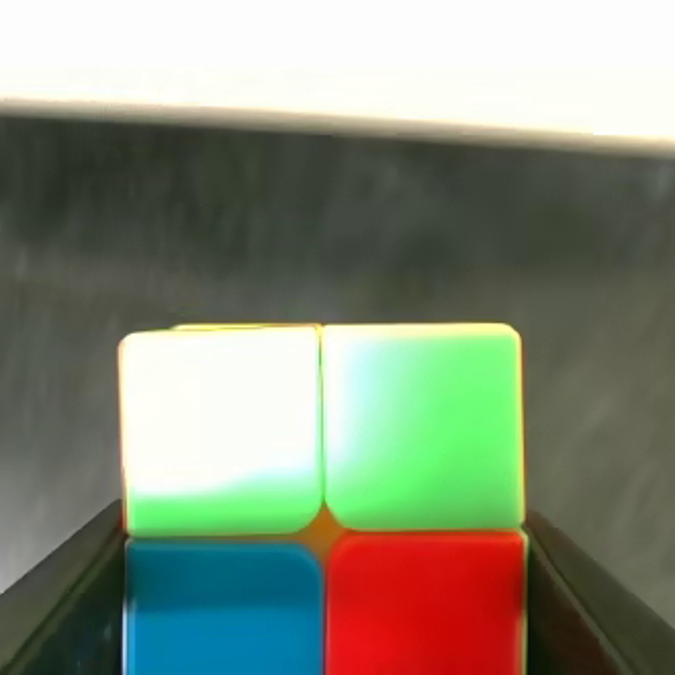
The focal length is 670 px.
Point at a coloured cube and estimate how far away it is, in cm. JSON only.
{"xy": [420, 379], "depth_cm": 8.3}
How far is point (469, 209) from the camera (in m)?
0.292
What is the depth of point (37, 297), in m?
0.255
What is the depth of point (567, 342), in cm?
28.2
